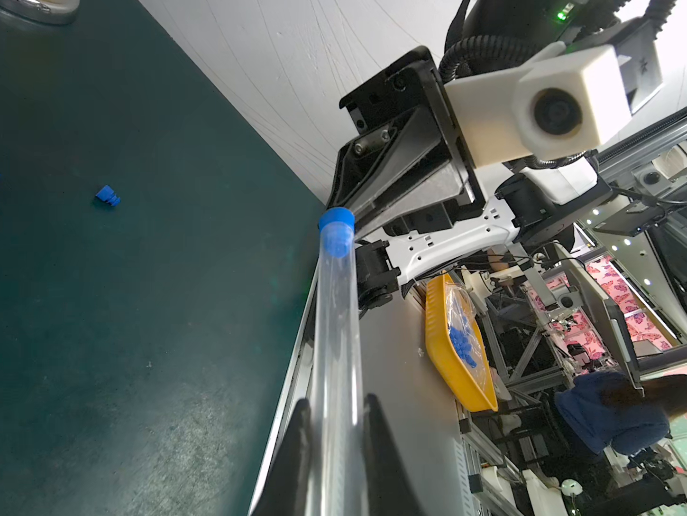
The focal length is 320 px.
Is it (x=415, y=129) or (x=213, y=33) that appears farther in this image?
(x=213, y=33)

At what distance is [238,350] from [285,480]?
0.363 meters

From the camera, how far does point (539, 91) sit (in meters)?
0.143

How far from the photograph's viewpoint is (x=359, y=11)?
586 mm

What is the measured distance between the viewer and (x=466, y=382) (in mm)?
783

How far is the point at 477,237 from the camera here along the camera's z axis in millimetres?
498

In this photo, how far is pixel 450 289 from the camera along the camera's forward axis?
96.3 cm

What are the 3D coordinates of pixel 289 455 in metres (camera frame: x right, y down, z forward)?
(-0.012, 0.040, 0.071)

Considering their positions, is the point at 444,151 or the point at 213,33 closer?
the point at 444,151

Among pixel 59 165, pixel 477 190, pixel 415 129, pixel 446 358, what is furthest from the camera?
pixel 446 358

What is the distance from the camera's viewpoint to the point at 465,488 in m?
0.674

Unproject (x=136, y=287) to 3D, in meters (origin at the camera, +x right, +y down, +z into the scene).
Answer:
(-0.221, 0.029, 0.335)

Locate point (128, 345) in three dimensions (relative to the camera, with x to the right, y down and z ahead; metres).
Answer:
(-0.208, 0.078, 0.306)

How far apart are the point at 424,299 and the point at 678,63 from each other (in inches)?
27.97

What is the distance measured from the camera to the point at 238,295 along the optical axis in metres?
0.439

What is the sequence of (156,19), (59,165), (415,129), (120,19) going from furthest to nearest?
(156,19), (120,19), (59,165), (415,129)

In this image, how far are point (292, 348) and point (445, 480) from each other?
0.408m

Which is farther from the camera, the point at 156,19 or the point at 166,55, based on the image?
the point at 156,19

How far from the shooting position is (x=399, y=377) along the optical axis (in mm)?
668

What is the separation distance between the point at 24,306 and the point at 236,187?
0.333m

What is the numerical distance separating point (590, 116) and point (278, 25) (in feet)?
2.139

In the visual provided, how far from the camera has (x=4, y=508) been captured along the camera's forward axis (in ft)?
0.685

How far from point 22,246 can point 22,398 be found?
12.3cm
